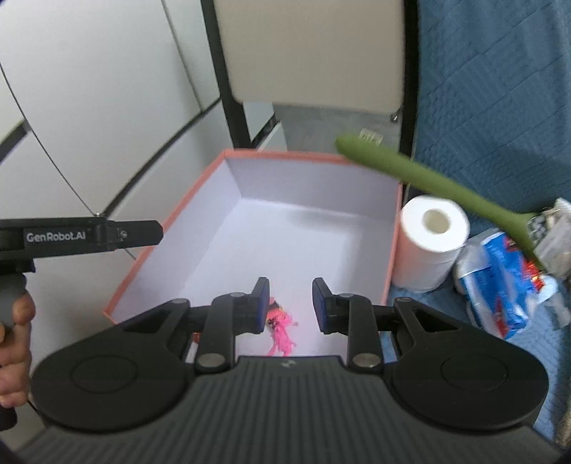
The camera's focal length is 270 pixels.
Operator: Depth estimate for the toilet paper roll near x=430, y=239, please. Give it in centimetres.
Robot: 27.9 centimetres
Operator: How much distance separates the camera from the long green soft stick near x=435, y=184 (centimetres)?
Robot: 31.0 centimetres
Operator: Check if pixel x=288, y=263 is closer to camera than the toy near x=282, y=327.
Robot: no
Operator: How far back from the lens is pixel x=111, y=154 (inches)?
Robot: 15.6 inches
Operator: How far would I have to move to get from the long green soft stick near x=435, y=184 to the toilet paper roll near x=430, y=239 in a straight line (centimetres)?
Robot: 8.2 centimetres
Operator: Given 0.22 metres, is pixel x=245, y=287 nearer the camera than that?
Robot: no
